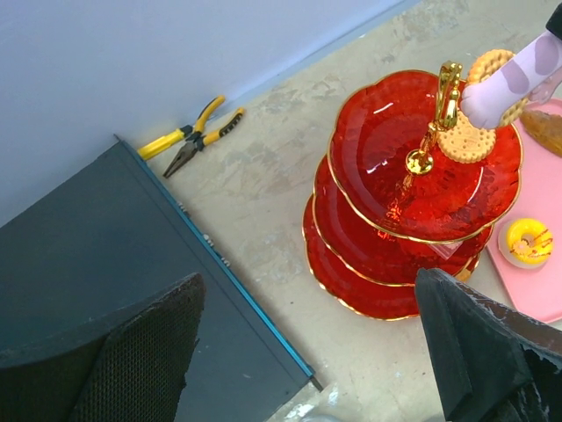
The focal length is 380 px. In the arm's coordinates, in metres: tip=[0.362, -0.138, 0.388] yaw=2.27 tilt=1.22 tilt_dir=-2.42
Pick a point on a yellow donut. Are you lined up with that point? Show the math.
Yellow donut: pixel (525, 239)
Spot straight below the gripper: (345, 341)
Error right in the picture ≈ 0.242 m
Error up in the picture ≈ 0.127 m
Picture right, in the arm's axes = (cos(yaw), sin(yaw)) = (cos(2.27), sin(2.27)) = (-0.644, 0.765)
Picture up, in the arm's axes = (-sin(yaw), cos(yaw)) = (-0.765, -0.644)
Move = error right × picture right + error up × picture up = 0.242 × (-0.644, 0.765) + 0.127 × (-0.765, -0.644) = (-0.253, 0.103) m
New position = tip + move = (0.362, -0.138) + (-0.253, 0.103) = (0.109, -0.035) m
Length of the move = √((-0.253)² + 0.103²) = 0.273 m
Lined up (within 0.02 m)? 0.273 ≥ 0.02, so no
